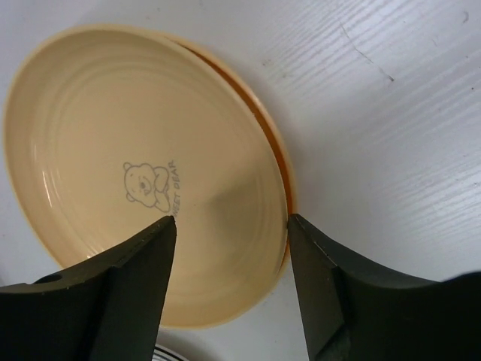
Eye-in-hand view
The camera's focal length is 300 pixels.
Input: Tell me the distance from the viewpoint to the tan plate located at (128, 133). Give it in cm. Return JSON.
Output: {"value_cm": 19.0}
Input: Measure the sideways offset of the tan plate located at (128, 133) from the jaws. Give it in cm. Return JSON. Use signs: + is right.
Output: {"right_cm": -6.8}
